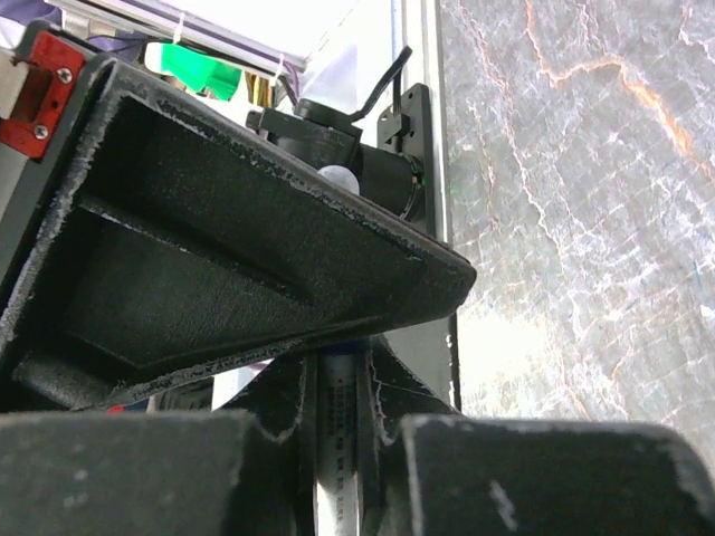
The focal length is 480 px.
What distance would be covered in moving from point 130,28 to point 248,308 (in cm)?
63.6

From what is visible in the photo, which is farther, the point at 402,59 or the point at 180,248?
the point at 402,59

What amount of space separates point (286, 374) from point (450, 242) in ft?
0.98

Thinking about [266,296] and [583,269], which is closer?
[266,296]

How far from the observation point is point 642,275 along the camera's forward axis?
24.9 cm

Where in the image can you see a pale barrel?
(336, 447)

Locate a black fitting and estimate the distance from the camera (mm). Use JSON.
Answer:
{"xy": [400, 168], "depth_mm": 395}

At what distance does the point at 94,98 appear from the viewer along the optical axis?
0.251 feet

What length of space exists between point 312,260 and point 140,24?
632 millimetres

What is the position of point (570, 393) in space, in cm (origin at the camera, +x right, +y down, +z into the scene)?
(11.9, 7.0, 27.1)

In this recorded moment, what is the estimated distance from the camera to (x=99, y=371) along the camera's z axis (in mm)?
98

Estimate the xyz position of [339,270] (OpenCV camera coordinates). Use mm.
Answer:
(-4, 1, 103)

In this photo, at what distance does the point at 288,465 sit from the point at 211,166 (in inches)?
2.37

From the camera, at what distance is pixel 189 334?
103mm

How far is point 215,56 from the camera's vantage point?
653 mm

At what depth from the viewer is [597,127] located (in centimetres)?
28.5

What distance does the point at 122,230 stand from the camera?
3.61 inches

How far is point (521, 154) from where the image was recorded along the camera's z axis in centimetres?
33.1

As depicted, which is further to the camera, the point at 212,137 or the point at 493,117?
the point at 493,117
